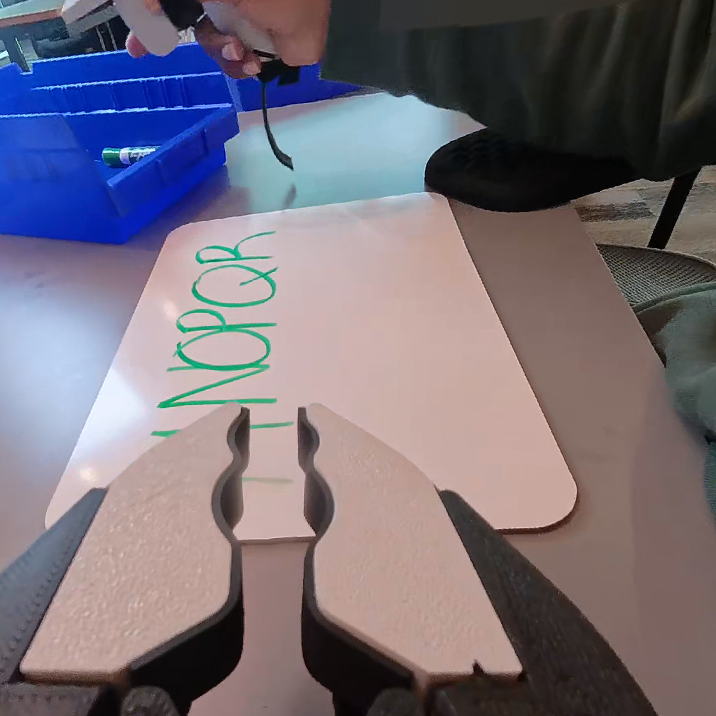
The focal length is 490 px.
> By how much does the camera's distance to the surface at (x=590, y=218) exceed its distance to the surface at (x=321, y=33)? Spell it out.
One hundred sixty-six centimetres.
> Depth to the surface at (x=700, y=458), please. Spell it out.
Twenty-two centimetres.
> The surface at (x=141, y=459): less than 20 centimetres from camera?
Yes.
